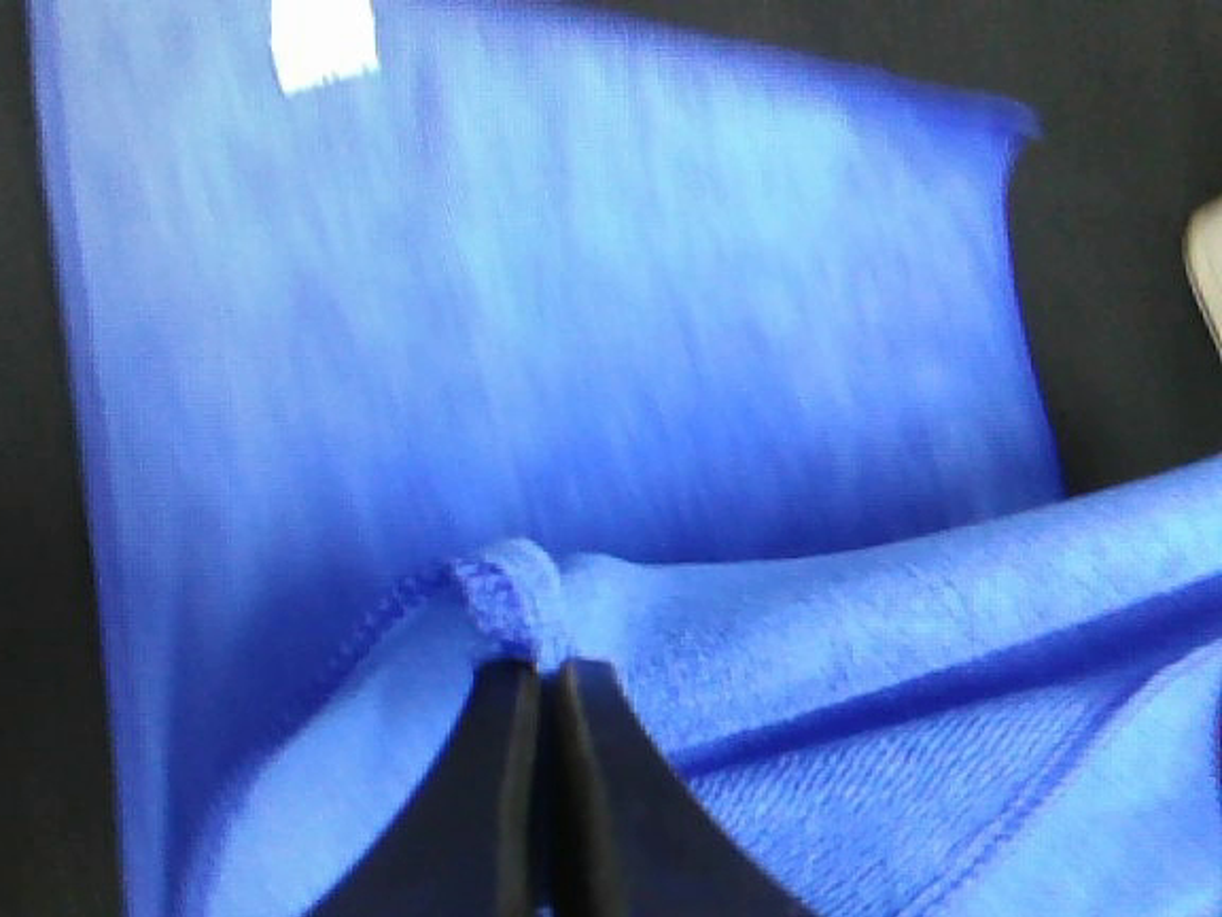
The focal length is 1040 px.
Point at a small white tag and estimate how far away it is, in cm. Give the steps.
Pixel: (323, 37)
Endpoints: (272, 47), (376, 47)
Apparent span = 376 - 272 = 104 px
Real span ≈ 2.8 cm
Distance = focal length * real span / apparent span = 1040 * 2.8 / 104 = 28.0 cm
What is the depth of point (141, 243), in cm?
23.4
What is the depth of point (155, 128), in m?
0.24
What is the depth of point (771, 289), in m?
0.34
